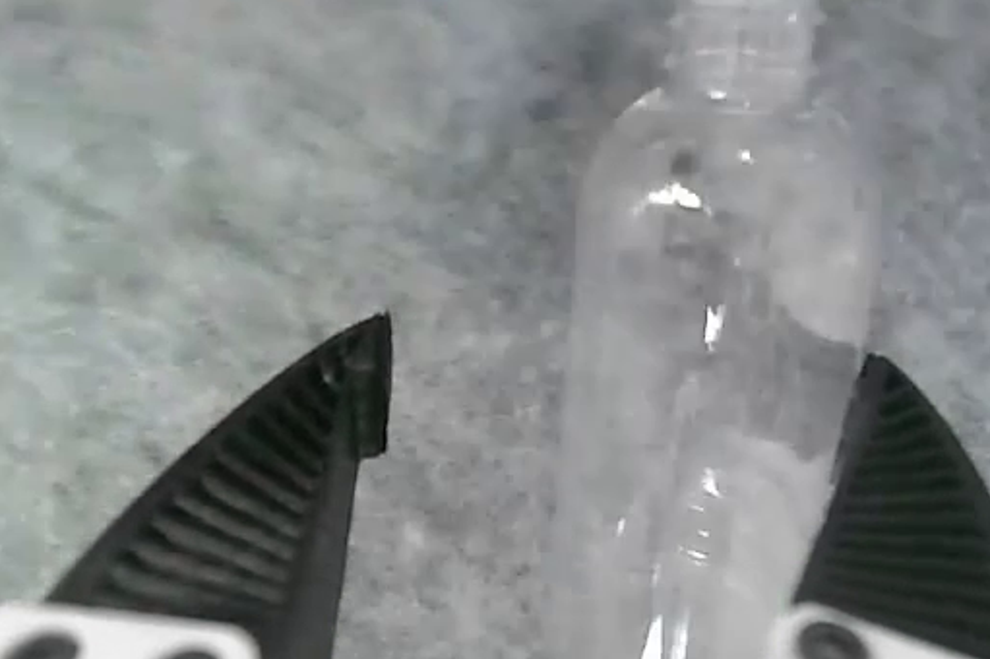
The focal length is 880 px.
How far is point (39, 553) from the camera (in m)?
0.17
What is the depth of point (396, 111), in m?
0.14
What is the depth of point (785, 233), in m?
0.14
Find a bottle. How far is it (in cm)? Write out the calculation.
Pixel: (725, 274)
Endpoints: (571, 318), (863, 342)
Span in the image = sqrt((863 - 571)^2 + (342 - 318)^2) = 293 px
Actual span ≈ 5.0 cm
Distance from the camera = focal length * actual span / span in the image = 880 * 5.0 / 293 = 15.0 cm
